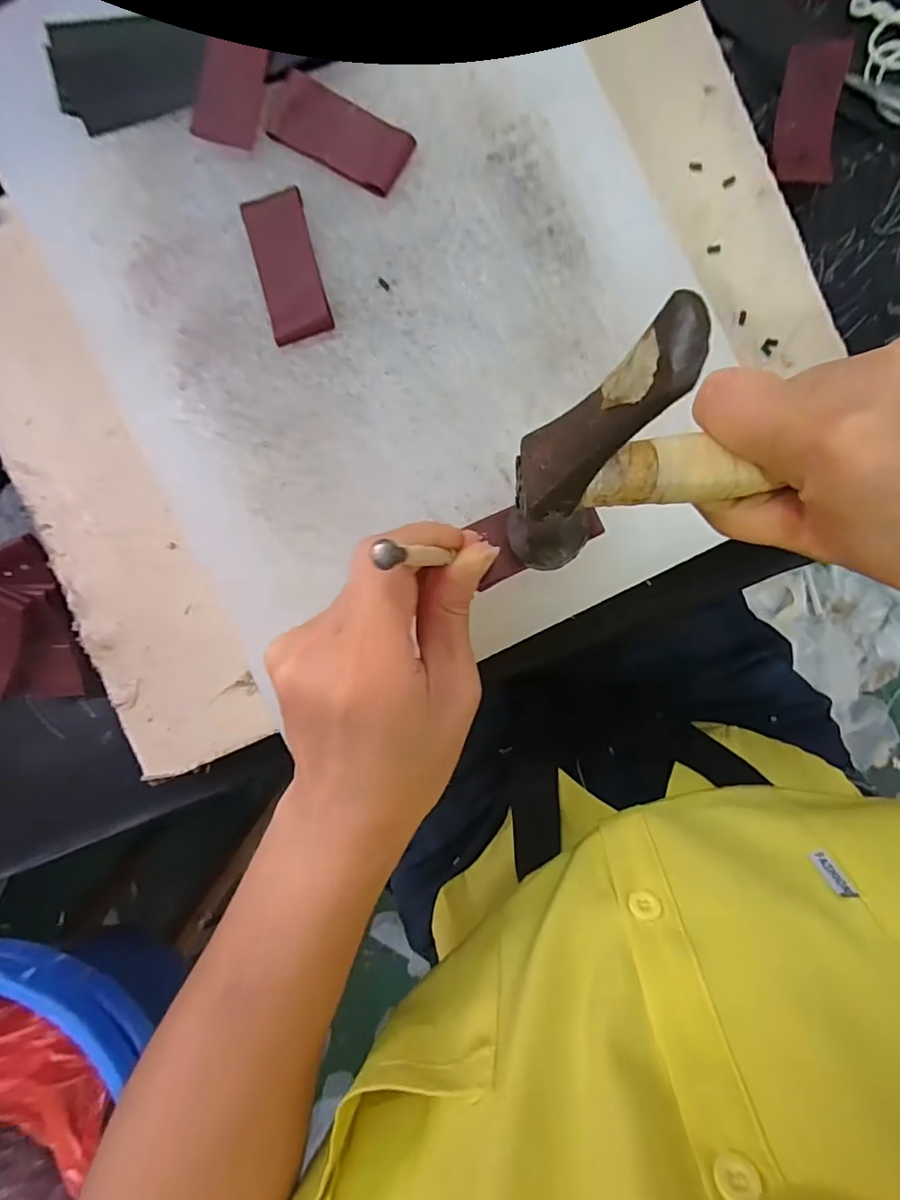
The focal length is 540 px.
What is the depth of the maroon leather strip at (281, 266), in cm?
23.7
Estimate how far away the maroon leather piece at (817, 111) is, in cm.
26.1
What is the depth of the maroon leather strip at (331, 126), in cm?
23.3
